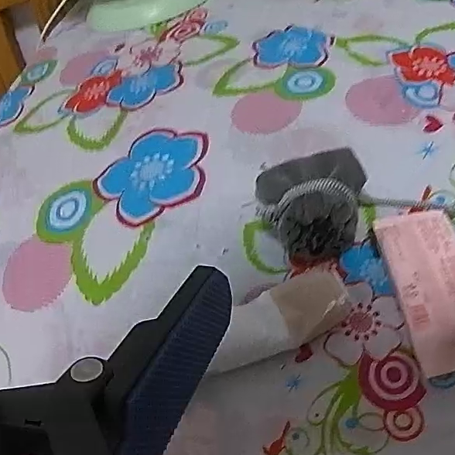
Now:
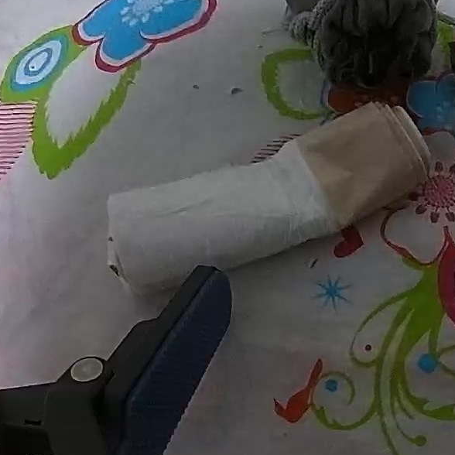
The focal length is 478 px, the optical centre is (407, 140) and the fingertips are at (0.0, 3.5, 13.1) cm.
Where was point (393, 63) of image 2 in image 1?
[328, 242]
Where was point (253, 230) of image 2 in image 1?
[245, 346]
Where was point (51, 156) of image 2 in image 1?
[93, 289]
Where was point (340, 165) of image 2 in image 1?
[297, 308]
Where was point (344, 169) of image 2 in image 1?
[299, 310]
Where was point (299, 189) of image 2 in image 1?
[272, 321]
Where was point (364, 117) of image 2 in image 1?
[310, 279]
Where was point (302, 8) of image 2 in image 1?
[269, 201]
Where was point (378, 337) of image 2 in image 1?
[322, 409]
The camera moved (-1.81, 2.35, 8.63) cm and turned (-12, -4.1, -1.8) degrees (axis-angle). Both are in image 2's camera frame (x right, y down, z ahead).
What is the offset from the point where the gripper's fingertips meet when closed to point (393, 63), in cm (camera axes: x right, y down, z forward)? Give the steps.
In image 1: (328, 242)
Lens distortion: small
Without the rotation = (328, 242) rotated by (12, 4.1, 1.8) degrees = (363, 138)
Disparity in y = 138 - 63 = 75 px
Pixels from centre = 138 - 140 = -2 px
Depth = (focal length * move down - pixels from centre * move ahead) / disparity = (478 * 2.35 - (-2) * 8.63) / 75 = (1123.3 - (-17.26)) / 75 = 1140.56 / 75 = 15.2 cm
Right of the camera = (x - centre x) * depth / focal length = (393 - 407) * 15.2 / 478 = -0.4 cm
Down from the camera = (y - centre y) * depth / focal length = (63 - 140) * 15.2 / 478 = -2.4 cm
Offset = (right, down, depth) - fingertips = (-0.4, -2.4, 15.2) - (0.0, 3.5, 13.1) = (-0.4, -5.9, 2.1) cm
Would closing now pinch that exact spot? no
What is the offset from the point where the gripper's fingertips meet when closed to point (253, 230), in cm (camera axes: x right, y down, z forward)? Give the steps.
In image 1: (245, 346)
Lens distortion: too large to triangulate
Depth by eye ≈ 12.0 cm
Right of the camera ≈ -4.1 cm
Down from the camera ≈ 2.4 cm
Offset = (right, down, depth) - fingertips = (-4.1, 2.4, 12.0) - (0.0, 3.5, 13.1) = (-4.1, -1.1, -1.1) cm
Would closing now pinch that exact spot? maybe
